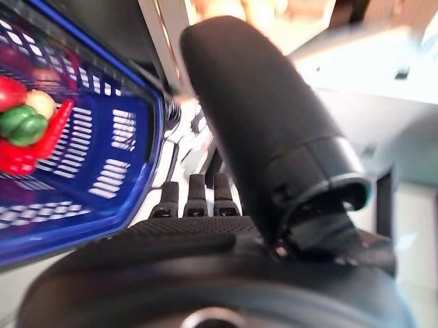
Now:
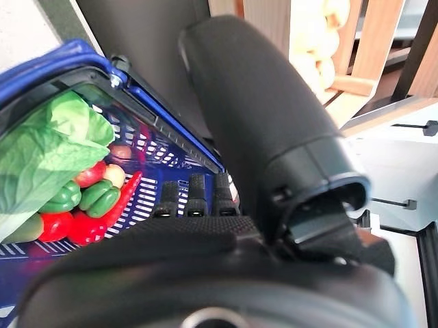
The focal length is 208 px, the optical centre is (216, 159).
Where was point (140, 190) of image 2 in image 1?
[74, 121]
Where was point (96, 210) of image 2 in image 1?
[17, 137]
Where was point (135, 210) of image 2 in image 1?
[72, 143]
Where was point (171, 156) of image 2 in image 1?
[85, 74]
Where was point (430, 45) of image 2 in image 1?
out of view
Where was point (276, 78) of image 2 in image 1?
on the gripper
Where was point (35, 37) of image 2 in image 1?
out of view
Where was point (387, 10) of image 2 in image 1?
out of view
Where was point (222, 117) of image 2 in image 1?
on the gripper
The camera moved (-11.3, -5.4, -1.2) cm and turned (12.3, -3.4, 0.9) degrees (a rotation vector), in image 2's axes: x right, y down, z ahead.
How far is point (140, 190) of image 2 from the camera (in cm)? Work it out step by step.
Same point in image 1: (74, 121)
Lens distortion: small
Corrected for the turn = (74, 121) rotated by (-12.3, 3.4, -0.9) degrees = (93, 169)
Parallax in x = 93 - 140 = -47 px
Pixels from centre = 93 - 216 = -123 px
Depth = (focal length * move right - pixels from centre * move ahead) / parallax = (208 * (-11.3) - (-123) * (-1.2)) / (-47) = (-2350.4 - 147.6) / (-47) = -2498 / (-47) = 53.1 cm
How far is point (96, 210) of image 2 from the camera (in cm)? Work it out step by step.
Same point in image 1: (17, 137)
Lens distortion: small
Corrected for the turn = (17, 137) rotated by (-12.3, 3.4, -0.9) degrees = (39, 185)
Parallax in x = 39 - 96 = -57 px
Pixels from centre = 39 - 216 = -177 px
Depth = (focal length * move right - pixels from centre * move ahead) / parallax = (208 * (-11.3) - (-177) * (-1.2)) / (-57) = (-2350.4 - 212.4) / (-57) = -2562.8 / (-57) = 45.0 cm
